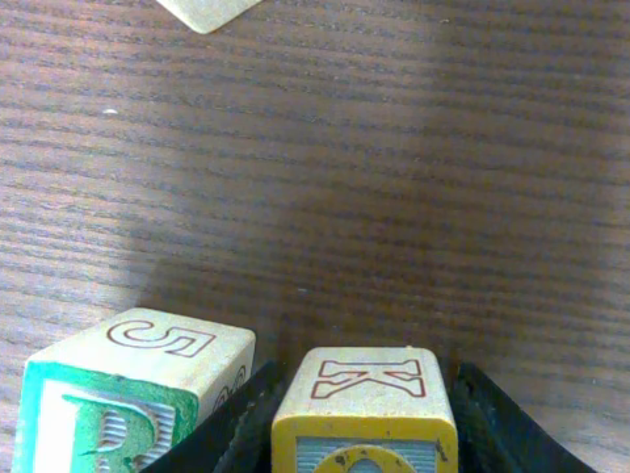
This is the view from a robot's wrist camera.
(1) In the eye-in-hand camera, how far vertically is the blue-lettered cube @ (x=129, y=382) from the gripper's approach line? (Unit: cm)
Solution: 2.1 cm up
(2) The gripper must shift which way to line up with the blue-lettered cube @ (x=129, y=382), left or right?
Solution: left
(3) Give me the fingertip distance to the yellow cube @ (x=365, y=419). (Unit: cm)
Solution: 2.8 cm
